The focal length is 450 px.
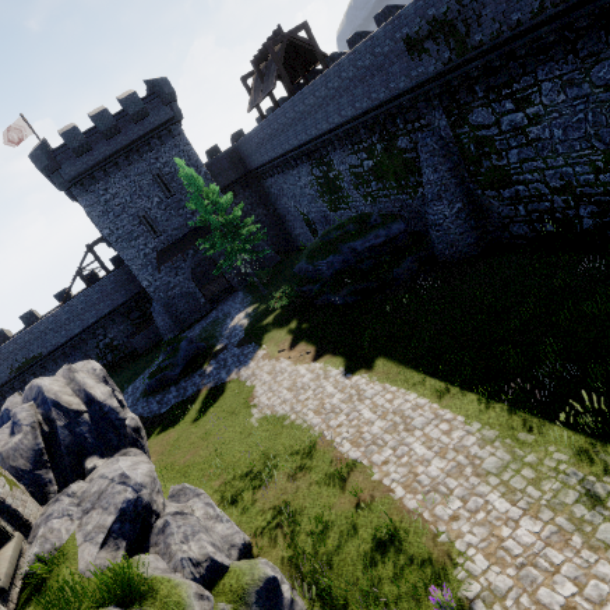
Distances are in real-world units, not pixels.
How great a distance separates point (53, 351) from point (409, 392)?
3384cm

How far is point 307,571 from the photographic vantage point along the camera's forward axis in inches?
399

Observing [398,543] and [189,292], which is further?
[189,292]

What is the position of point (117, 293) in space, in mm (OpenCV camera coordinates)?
(-16574, -926, 38915)

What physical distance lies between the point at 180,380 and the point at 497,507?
20.4 m

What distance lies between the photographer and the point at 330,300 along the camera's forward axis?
2458 cm

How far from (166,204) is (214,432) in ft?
78.2

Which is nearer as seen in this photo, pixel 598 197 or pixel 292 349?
pixel 598 197

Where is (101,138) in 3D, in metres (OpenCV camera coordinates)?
(-15.39, -12.40, 33.90)

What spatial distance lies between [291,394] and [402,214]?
43.8ft

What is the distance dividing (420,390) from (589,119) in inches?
393

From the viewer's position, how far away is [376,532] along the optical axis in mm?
10444

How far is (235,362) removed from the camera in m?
24.8

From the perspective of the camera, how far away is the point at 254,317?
29.6 meters

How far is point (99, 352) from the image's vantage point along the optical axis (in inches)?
1548

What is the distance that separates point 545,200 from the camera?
17881 mm

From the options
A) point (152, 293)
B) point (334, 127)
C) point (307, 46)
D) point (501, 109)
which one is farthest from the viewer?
point (152, 293)

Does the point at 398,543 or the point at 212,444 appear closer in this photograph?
the point at 398,543

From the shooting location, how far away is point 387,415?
14127mm

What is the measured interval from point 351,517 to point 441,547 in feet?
8.24

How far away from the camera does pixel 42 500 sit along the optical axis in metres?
11.3

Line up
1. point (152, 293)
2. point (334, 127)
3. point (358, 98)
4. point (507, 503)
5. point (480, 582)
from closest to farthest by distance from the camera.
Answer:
point (480, 582)
point (507, 503)
point (358, 98)
point (334, 127)
point (152, 293)

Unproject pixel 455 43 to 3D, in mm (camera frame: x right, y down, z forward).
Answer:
(5220, -9065, 16511)
